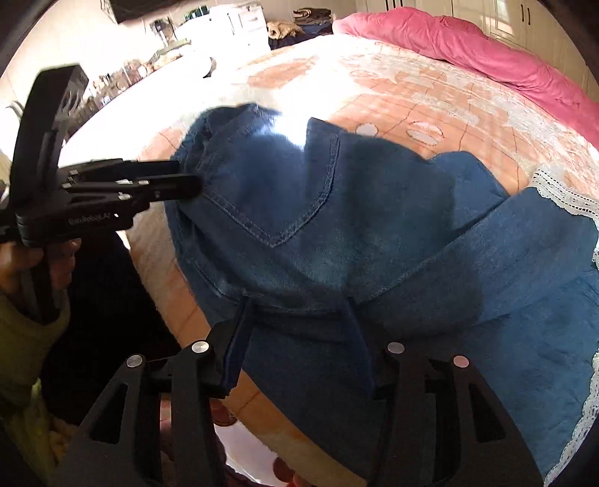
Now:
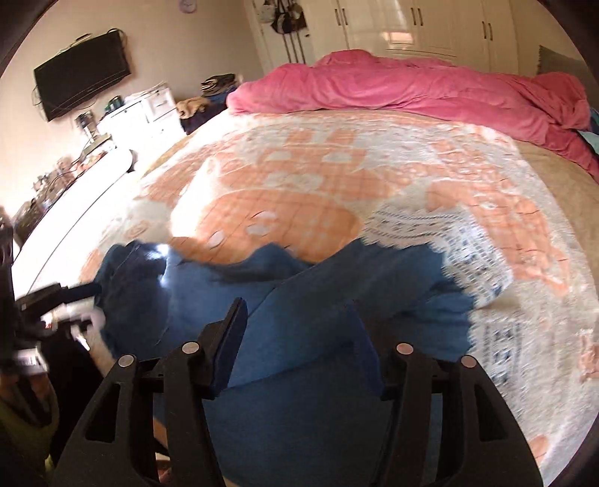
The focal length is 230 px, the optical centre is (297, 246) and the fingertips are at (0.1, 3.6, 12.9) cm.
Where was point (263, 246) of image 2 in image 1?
[450, 152]
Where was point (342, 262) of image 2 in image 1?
[538, 203]
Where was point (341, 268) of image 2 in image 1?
[544, 210]
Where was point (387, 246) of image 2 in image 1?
[560, 206]
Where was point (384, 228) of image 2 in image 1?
[550, 188]
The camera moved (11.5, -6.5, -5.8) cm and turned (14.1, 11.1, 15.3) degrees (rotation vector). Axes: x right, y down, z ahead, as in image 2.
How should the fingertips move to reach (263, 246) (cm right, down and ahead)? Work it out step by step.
Match in image 1: (450, 152)
Lens distortion: too large to triangulate
Depth by eye ≈ 27.2 cm
Right of the camera = (x - centre x) × depth / focal length = (263 - 297) × 27.2 / 230 = -4.0 cm
Down from the camera = (y - centre y) × depth / focal length = (246 - 246) × 27.2 / 230 = 0.0 cm
Offset = (right, down, depth) - fingertips = (-4.0, 0.0, 27.2) - (0.1, 3.6, 12.9) = (-4.1, -3.6, 14.3) cm
Between the fingers? no
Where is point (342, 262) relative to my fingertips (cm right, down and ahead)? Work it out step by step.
Match in image 1: (538, 203)
Lens distortion: too large to triangulate
Depth by eye ≈ 20.6 cm
Right of the camera = (x - centre x) × depth / focal length = (342 - 297) × 20.6 / 230 = 4.0 cm
Down from the camera = (y - centre y) × depth / focal length = (262 - 246) × 20.6 / 230 = 1.4 cm
Offset = (right, down, depth) - fingertips = (4.0, 1.4, 20.6) - (0.1, 3.6, 12.9) = (3.9, -2.2, 7.7) cm
Between the fingers? no
